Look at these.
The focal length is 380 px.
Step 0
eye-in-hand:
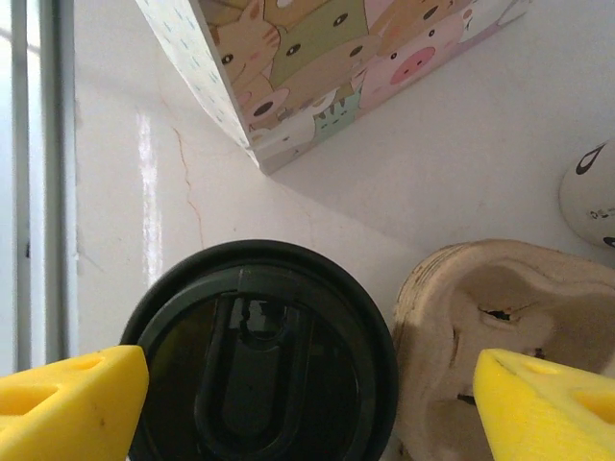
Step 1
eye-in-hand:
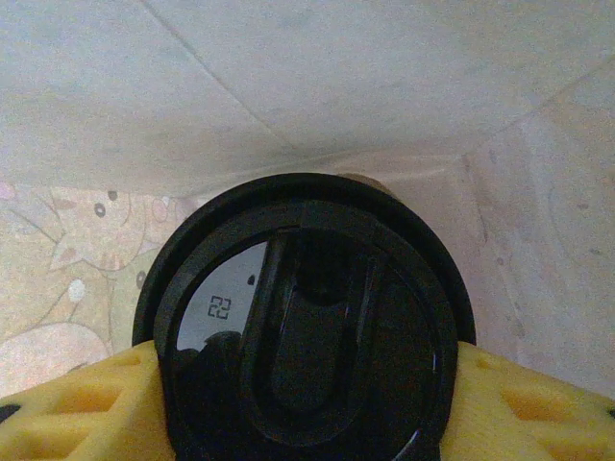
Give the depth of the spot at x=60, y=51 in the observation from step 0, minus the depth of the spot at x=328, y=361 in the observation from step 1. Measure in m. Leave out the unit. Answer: 0.166
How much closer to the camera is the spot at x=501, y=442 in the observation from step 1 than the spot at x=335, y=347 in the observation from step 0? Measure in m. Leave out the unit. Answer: 0.053
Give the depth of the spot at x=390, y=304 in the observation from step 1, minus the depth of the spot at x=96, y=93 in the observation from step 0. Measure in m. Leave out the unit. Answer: -0.158
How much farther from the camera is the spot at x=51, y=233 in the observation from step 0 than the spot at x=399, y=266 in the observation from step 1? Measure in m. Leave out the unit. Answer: 0.147
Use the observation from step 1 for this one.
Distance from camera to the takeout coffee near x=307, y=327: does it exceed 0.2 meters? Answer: No
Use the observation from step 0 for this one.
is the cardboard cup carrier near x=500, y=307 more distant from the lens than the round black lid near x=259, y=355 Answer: Yes
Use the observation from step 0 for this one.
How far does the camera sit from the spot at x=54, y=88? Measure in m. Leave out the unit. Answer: 0.242
